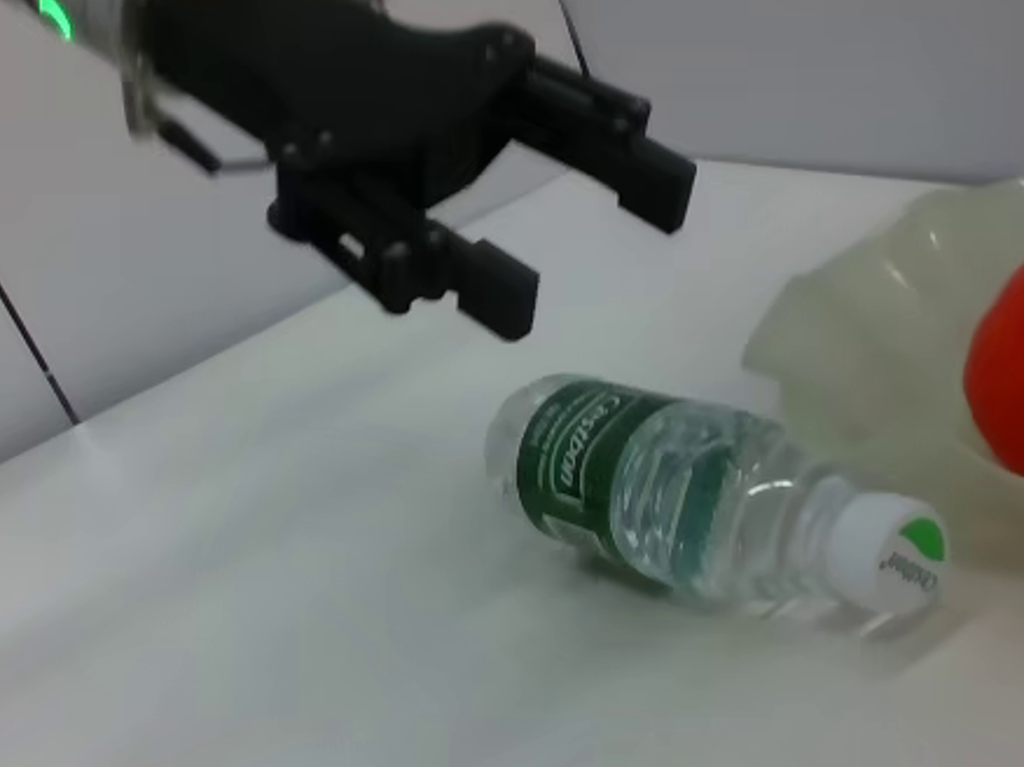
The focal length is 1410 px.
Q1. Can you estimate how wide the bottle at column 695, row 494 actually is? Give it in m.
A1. 0.060 metres

